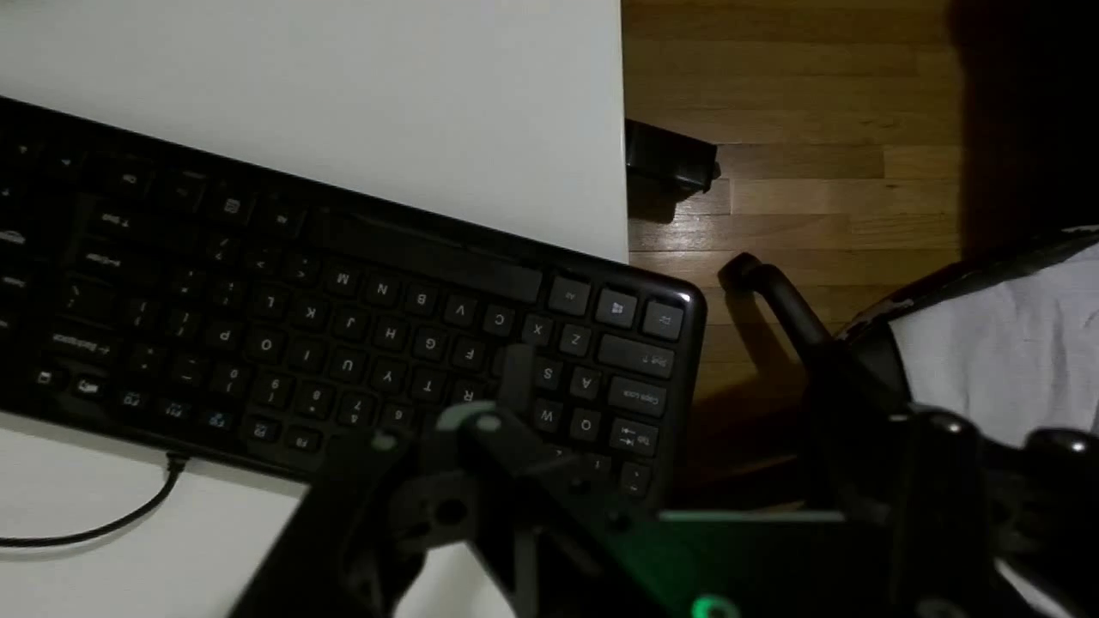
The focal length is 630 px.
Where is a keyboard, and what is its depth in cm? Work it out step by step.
Position in the image: (253, 312)
Edges: (284, 476), (360, 194)
Span in the image = √((360 - 284)² + (476 - 194)²) = 292 px
Physical span ≈ 13.7 cm
Distance = focal length · physical span / span in the image = 630 · 13.7 / 292 = 29.6 cm
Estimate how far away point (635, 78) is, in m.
1.114
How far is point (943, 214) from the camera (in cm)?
112.6
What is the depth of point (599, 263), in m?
0.312
